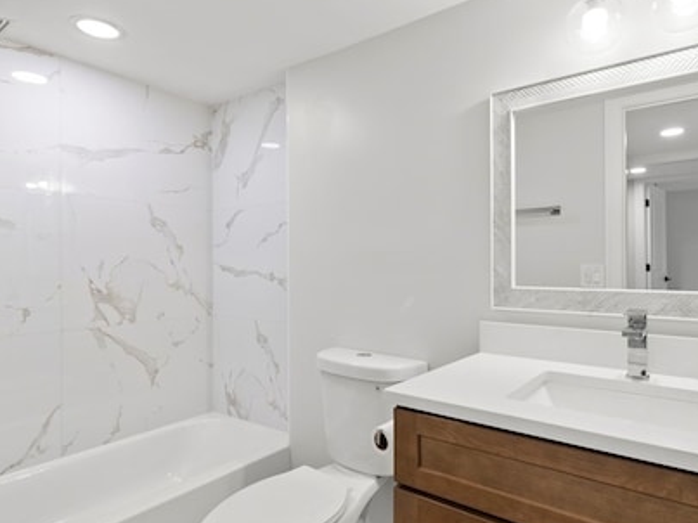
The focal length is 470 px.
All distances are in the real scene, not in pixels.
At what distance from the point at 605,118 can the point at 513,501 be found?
3.62 feet

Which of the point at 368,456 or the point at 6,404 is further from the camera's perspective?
the point at 6,404

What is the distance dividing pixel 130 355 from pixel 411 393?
5.94ft

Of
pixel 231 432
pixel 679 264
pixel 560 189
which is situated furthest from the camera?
pixel 231 432

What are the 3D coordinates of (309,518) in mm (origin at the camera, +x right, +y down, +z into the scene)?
(-111, 754, 1357)

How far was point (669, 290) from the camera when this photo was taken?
1.22 meters

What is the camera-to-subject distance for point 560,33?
1415mm

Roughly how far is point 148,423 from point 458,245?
6.13 feet

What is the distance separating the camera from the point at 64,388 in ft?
7.15

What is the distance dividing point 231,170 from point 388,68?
1213 mm

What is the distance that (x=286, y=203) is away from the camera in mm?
2370

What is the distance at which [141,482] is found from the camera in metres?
2.30

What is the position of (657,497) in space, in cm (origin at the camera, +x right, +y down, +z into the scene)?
(53, 40, 74)

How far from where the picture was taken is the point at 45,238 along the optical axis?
85.2 inches

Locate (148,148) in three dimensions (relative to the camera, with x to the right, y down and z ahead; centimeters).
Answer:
(-103, -59, 254)

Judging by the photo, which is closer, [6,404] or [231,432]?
[6,404]

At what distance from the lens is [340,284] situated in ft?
6.54

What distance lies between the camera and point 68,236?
2.23 meters

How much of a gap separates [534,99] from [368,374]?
3.54 feet

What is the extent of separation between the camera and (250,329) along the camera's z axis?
2.59 metres

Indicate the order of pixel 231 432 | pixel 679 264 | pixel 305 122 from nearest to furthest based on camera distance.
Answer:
1. pixel 679 264
2. pixel 305 122
3. pixel 231 432

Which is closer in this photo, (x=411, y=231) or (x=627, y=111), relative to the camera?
(x=627, y=111)

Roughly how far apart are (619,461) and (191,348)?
2.33m
